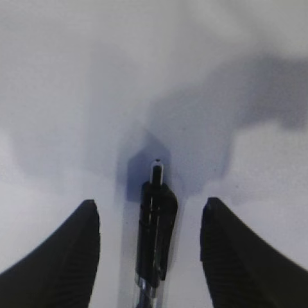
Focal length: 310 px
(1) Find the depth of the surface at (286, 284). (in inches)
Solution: roughly 2.7 inches
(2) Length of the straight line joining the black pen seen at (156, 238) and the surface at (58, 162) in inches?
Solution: roughly 2.1 inches
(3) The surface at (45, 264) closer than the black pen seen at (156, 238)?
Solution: yes
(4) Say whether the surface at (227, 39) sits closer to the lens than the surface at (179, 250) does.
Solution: yes
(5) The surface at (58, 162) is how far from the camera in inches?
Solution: roughly 5.3 inches
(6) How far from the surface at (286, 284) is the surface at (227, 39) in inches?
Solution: roughly 3.3 inches
